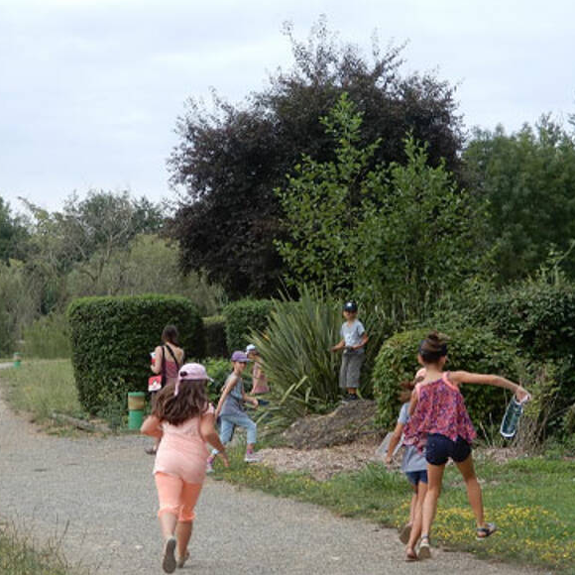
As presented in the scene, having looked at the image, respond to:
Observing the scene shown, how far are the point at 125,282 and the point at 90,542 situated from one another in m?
38.4

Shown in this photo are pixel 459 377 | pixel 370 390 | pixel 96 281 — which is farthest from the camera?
pixel 96 281

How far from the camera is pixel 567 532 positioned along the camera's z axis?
8853mm

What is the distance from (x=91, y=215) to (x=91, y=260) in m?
2.52

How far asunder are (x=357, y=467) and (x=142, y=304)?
811 cm

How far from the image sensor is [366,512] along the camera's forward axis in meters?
10.4

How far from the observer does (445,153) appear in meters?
30.3

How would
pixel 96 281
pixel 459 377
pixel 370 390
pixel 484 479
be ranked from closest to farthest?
pixel 459 377, pixel 484 479, pixel 370 390, pixel 96 281

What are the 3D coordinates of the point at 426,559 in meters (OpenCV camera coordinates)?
(0.97, 1.90, 8.31)

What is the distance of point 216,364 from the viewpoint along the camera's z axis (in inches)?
809

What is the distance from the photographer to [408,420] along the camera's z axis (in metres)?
8.52

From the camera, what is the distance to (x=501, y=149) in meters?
55.3

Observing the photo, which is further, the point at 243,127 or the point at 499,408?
the point at 243,127

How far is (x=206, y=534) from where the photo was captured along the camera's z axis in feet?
31.6

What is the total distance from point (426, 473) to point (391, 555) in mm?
655

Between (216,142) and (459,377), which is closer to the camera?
(459,377)

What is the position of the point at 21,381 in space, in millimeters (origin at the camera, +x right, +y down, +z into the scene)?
(-6905, 2430, 30503)

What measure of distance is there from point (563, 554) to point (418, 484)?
1109 millimetres

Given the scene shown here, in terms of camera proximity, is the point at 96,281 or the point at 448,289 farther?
the point at 96,281

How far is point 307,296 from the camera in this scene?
17.8 meters

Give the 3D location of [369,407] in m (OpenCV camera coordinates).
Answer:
(1.09, 1.61, 15.79)

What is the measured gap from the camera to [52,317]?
4653cm

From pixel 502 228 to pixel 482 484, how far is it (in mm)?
42321
